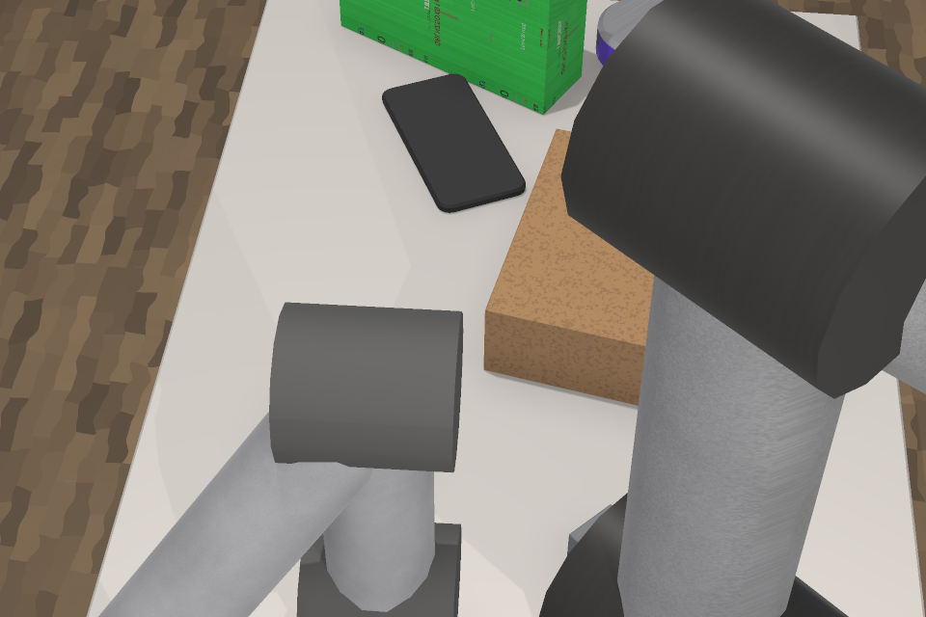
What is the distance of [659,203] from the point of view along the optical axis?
56.1 cm

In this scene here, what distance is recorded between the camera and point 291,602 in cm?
103.9

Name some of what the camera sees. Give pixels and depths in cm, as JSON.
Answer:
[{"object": "phone", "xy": [452, 143], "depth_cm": 132.6}]

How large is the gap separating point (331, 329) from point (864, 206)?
30.9cm

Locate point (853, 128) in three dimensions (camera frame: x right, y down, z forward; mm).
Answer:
(129, -59, 528)

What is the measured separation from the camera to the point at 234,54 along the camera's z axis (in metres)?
2.516

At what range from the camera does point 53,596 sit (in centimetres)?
184.9

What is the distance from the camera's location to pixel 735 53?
0.554 meters

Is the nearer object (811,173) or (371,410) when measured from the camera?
(811,173)

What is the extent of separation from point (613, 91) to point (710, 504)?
0.199m

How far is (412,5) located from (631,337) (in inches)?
16.45

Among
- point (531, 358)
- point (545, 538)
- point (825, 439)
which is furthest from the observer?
point (531, 358)

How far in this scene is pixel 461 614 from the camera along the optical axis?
103.3cm

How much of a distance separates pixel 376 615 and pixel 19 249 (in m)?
1.487

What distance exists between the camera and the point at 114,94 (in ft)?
8.033

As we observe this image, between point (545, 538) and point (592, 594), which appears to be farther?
point (545, 538)

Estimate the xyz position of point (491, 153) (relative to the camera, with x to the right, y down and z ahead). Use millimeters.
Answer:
(23, -128, 1318)

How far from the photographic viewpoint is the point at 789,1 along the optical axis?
261.5cm
